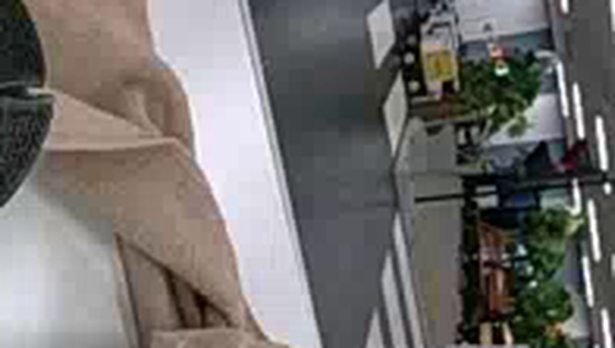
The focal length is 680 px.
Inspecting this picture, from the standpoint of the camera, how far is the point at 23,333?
326 millimetres

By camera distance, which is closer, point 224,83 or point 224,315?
point 224,315

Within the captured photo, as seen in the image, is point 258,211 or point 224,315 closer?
point 224,315

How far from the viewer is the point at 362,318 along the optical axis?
15.352ft

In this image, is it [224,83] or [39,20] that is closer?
[39,20]

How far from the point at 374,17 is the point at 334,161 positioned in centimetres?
304.1

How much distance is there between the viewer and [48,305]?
0.345 metres

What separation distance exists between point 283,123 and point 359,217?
5.410 ft

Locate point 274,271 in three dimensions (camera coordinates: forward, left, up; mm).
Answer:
(668, 33, -92)

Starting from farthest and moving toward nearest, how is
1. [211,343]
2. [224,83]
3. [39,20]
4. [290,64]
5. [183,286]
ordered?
[290,64], [224,83], [183,286], [211,343], [39,20]

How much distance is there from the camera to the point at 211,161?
556 mm

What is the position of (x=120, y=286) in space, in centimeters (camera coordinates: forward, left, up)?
(40.3, 11.0, -6.5)

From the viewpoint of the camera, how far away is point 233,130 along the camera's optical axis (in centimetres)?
60.7

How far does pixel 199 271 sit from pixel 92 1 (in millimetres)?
173

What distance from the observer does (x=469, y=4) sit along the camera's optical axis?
45.161 feet

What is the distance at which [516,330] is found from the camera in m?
10.191

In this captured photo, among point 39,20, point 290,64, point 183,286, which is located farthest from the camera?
point 290,64

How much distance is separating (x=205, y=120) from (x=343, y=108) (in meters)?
4.449

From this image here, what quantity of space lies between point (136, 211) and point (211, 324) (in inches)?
4.60

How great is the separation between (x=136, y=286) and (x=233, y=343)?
2.62 inches

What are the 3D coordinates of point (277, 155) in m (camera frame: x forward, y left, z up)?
(3.390, 0.152, 0.099)

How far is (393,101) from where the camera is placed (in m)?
7.412

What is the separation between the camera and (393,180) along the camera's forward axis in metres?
6.669
